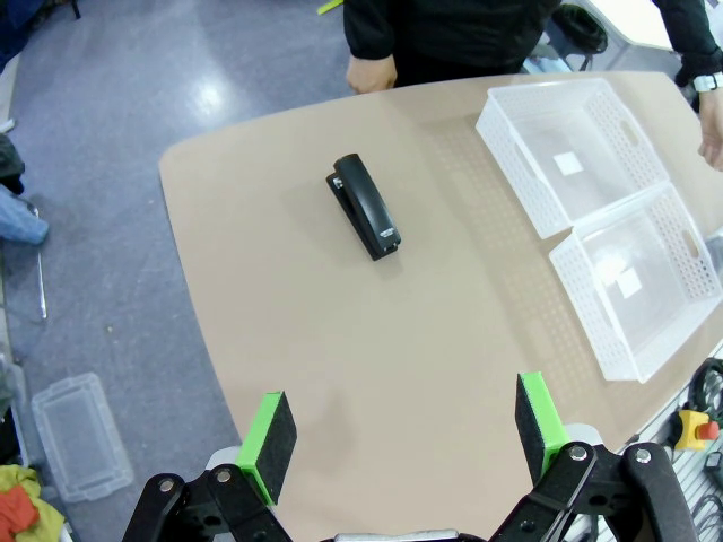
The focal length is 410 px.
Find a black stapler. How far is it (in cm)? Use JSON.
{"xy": [350, 181], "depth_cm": 43.6}
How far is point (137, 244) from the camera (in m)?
1.339
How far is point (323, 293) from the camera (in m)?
0.448
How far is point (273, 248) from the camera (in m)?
0.452
